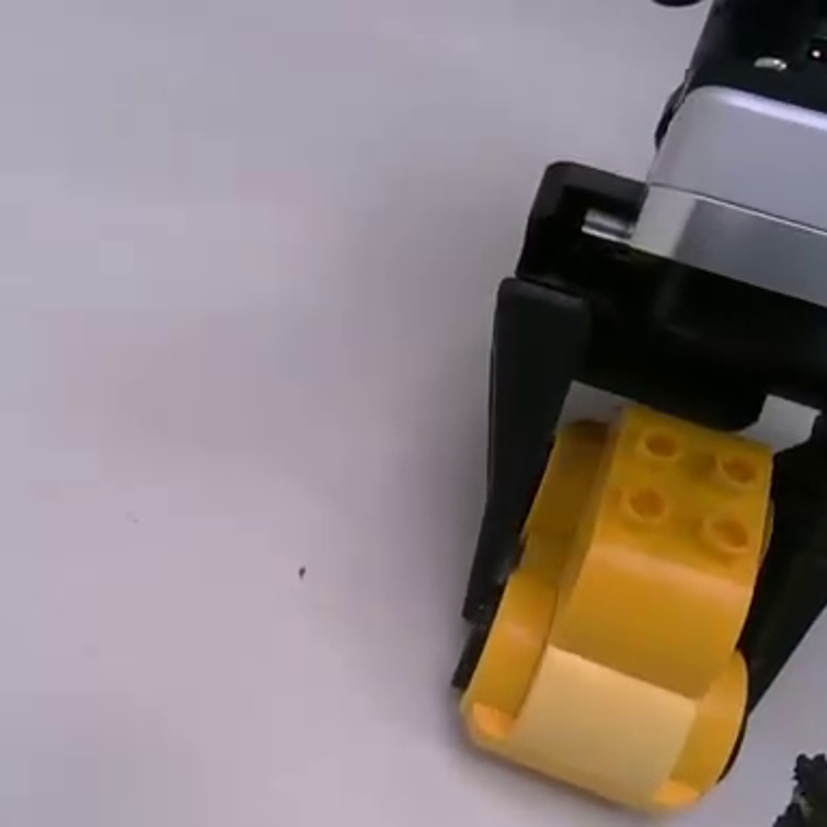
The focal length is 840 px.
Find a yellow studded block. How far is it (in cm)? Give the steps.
Pixel: (610, 677)
Endpoints: (577, 782), (703, 429)
Apparent size = sqrt((703 - 577)**2 + (782 - 429)**2) = 375 px
Real size ~ 8.1 cm
Distance from the camera = focal length * real size / apparent size = 840 * 8.1 / 375 = 18.1 cm
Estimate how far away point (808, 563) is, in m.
0.171
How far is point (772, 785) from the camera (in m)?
0.198
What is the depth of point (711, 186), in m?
0.136
